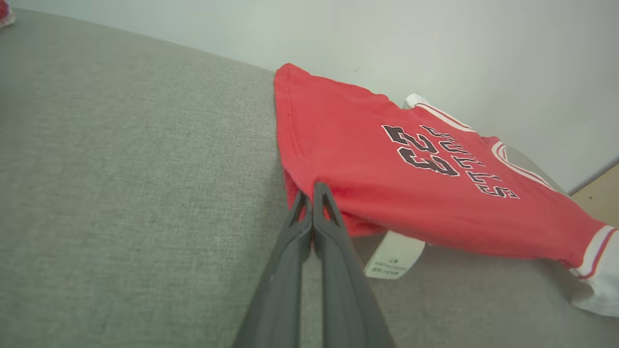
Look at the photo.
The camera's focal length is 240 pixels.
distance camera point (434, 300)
Point (434, 300) sits 17 cm from the camera.
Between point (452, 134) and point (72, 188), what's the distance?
Measured in 3D, the distance from point (452, 134) to point (72, 188) is 47 cm.
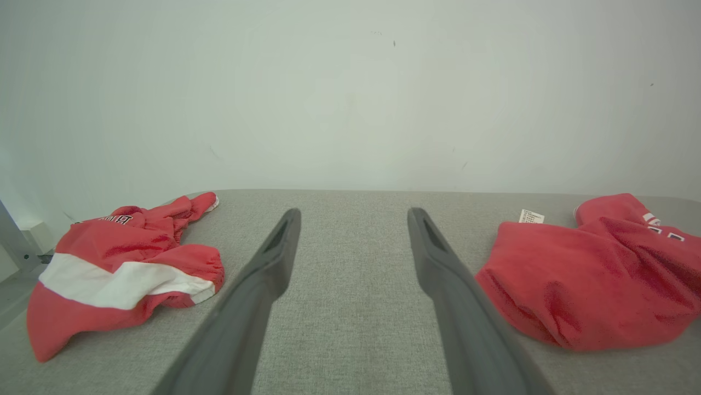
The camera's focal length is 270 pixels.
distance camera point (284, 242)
Point (284, 242) sits 9 cm from the camera.
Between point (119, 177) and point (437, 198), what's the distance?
Measured in 3D, the distance from point (119, 177) to point (437, 198) is 74 cm.
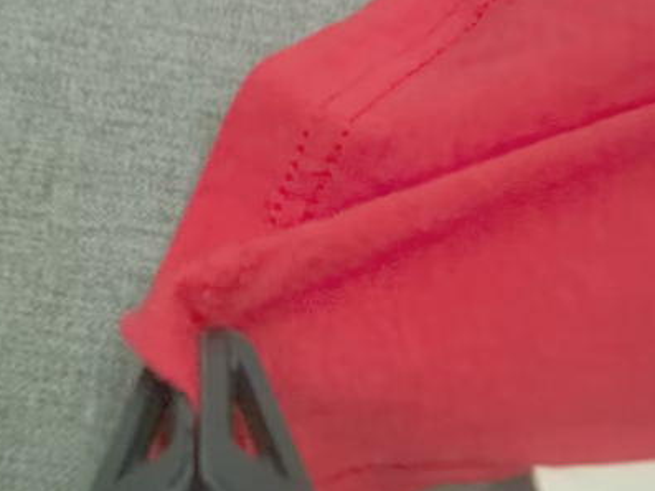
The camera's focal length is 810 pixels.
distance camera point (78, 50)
Point (78, 50) sits 14 cm from the camera.
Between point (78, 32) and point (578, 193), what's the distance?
Measured in 3D, the distance from point (78, 32) to point (578, 193) is 9 cm.
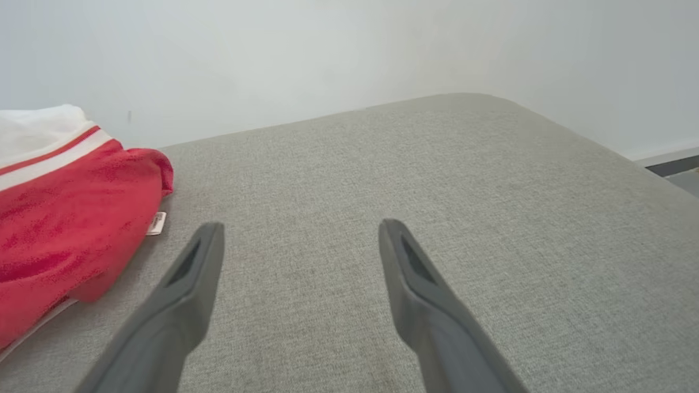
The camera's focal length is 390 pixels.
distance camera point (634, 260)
Point (634, 260) sits 22 cm from the camera.
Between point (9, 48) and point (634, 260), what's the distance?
Measured in 3D, the distance from point (9, 48) to point (634, 260) is 68 cm.
